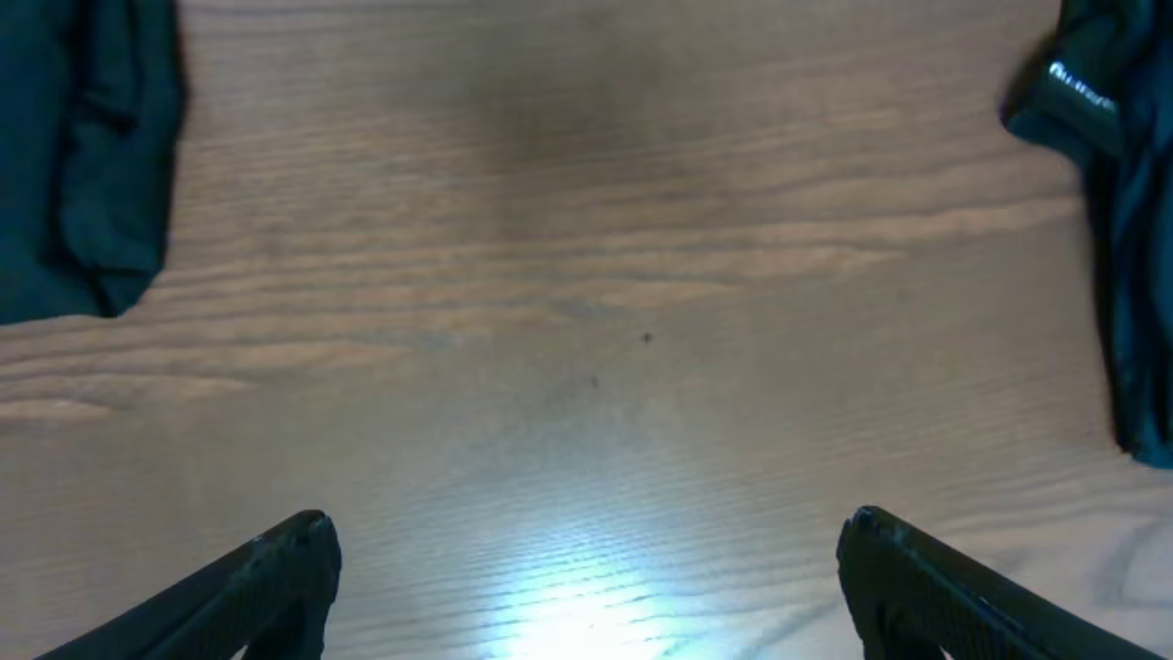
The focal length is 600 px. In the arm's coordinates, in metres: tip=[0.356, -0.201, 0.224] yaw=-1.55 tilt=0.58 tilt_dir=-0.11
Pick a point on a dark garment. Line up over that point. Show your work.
Dark garment: at (92, 99)
Where the gripper would land: (552, 442)
Gap right in the image ≈ -0.236 m
Gap up in the image ≈ 0.172 m
Image right, in the arm's axes = (cos(yaw), sin(yaw)) = (cos(-1.55), sin(-1.55)) = (0.021, -1.000)
Image up, in the arm's axes = (-sin(yaw), cos(yaw)) = (1.000, 0.021)
Move = gap right * image right + gap up * image up = -0.236 * (0.021, -1.000) + 0.172 * (1.000, 0.021) = (0.167, 0.240) m
Goal = tip + move = (0.356, -0.201) + (0.167, 0.240) = (0.523, 0.039) m
Length of the move = sqrt(0.167^2 + 0.240^2) = 0.292 m
Lined up before the move (within 0.02 m)? 0.292 >= 0.02, so no
